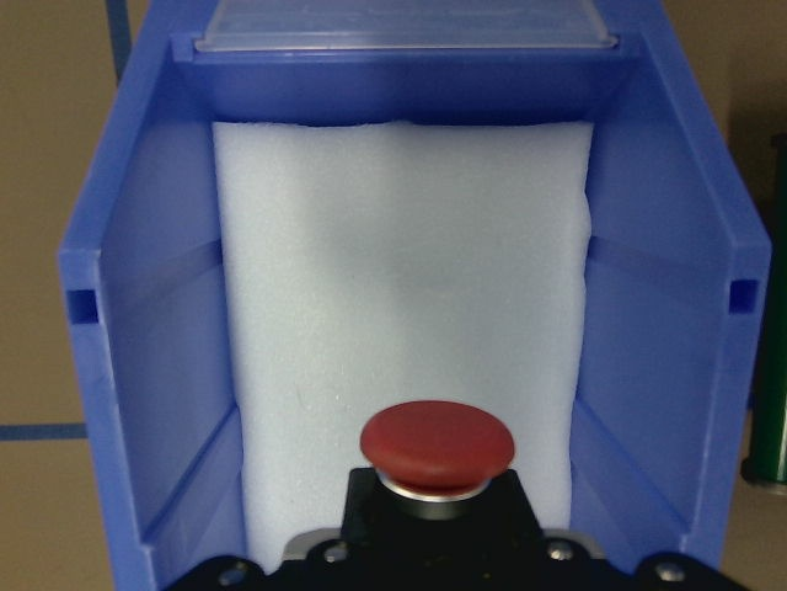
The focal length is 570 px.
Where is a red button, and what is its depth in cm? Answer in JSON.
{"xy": [440, 448], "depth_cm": 14.0}
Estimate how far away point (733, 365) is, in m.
0.168
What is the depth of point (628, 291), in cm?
22.7
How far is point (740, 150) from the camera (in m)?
0.291
